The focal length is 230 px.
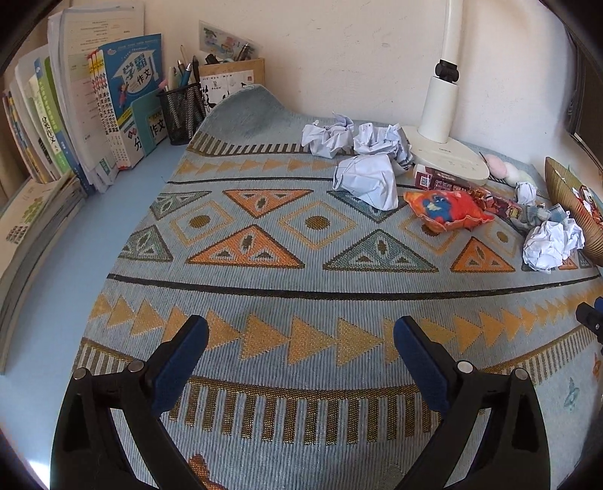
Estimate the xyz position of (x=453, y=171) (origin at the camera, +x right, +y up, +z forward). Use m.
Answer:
(0.183, 0.096, 0.219)

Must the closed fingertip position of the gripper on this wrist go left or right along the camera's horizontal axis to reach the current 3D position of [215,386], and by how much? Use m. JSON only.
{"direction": "left", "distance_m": 0.045}

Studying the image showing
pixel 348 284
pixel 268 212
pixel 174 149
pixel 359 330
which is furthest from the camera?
pixel 174 149

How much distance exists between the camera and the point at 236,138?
28.3 centimetres

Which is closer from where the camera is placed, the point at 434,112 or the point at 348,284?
the point at 348,284

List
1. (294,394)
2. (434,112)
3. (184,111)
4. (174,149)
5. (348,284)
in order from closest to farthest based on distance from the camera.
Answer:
(294,394) < (348,284) < (434,112) < (184,111) < (174,149)

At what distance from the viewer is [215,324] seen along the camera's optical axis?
5.02 inches

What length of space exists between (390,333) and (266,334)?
72mm

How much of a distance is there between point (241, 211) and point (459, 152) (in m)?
0.31

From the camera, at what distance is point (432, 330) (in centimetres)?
12.1

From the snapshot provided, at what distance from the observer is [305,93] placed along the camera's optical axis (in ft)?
1.03

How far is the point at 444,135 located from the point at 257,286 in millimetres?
337

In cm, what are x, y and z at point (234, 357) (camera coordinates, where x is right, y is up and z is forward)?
(-3.6, -5.8, 11.5)

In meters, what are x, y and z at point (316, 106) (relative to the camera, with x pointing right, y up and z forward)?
(0.029, 0.241, 0.331)

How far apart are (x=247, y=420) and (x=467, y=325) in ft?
0.48

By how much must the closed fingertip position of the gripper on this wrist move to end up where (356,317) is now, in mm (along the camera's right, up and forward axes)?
(34, -4, 0)

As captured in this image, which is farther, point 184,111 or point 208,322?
point 184,111

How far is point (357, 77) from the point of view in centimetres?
28.4

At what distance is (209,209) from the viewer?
0.645 ft

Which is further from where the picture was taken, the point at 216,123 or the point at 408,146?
the point at 216,123

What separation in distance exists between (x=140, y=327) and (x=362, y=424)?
0.480 ft

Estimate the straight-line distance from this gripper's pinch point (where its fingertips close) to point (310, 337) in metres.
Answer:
0.02

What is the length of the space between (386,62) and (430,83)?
0.08 meters

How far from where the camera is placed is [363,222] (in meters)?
0.18

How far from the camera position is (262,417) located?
0.09 meters

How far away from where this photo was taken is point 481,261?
0.509ft

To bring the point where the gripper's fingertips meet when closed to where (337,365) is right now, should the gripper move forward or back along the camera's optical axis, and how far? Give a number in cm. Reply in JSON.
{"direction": "back", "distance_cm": 1.8}
